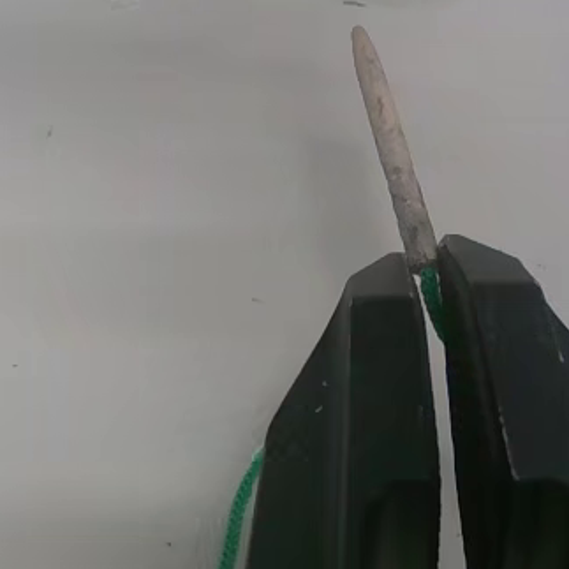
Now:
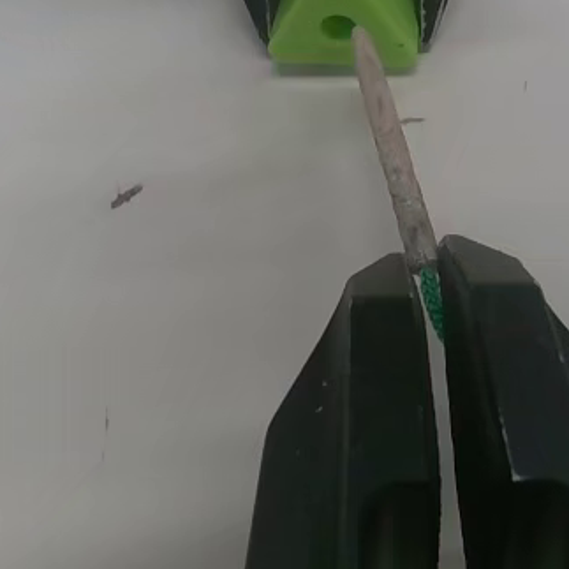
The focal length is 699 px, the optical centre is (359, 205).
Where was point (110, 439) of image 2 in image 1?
[49, 140]
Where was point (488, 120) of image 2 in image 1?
[410, 18]
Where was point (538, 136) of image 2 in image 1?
[442, 37]
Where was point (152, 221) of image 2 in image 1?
[133, 11]
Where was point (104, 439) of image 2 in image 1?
[45, 139]
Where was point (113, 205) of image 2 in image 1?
out of view
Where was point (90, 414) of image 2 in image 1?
[39, 121]
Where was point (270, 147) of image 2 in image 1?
out of view
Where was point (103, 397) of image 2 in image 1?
[53, 112]
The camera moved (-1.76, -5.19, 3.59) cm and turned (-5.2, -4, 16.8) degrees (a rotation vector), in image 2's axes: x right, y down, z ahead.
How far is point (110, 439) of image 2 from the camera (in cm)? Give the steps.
Match in image 1: (49, 140)
Lens distortion: small
Without the rotation = (49, 140) rotated by (5.2, 4, -16.8) degrees = (89, 163)
Shift in y = 163 - 439 = -276 px
Pixels from centre = 163 - 205 = -42 px
Depth = (focal length × move down - pixels from centre × move ahead) / shift = (699 × (-5.19) - (-42) × 3.59) / (-276) = (-3627.81 - (-150.78)) / (-276) = -3477.03 / (-276) = 12.6 cm
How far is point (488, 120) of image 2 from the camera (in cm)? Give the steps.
Match in image 1: (410, 18)
Lens distortion: small
Without the rotation = (410, 18) rotated by (5.2, 4, -16.8) degrees = (393, -66)
Shift in y = -66 - 120 = -186 px
Pixels from centre = -66 - 205 = -271 px
Depth = (focal length × move down - pixels from centre × move ahead) / shift = (699 × (-5.19) - (-271) × 3.59) / (-186) = (-3627.81 - (-972.89)) / (-186) = -2654.92 / (-186) = 14.3 cm
